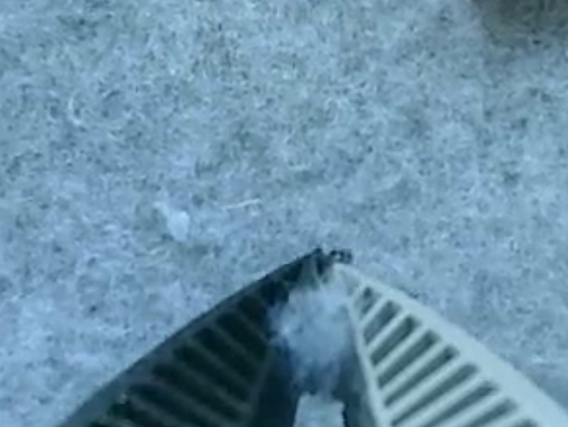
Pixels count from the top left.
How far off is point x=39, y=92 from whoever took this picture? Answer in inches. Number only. 6.7
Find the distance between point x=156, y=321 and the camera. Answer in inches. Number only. 6.3
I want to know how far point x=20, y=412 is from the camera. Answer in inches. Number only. 6.6
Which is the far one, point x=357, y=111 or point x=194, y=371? point x=357, y=111
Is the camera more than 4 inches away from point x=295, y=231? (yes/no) Yes
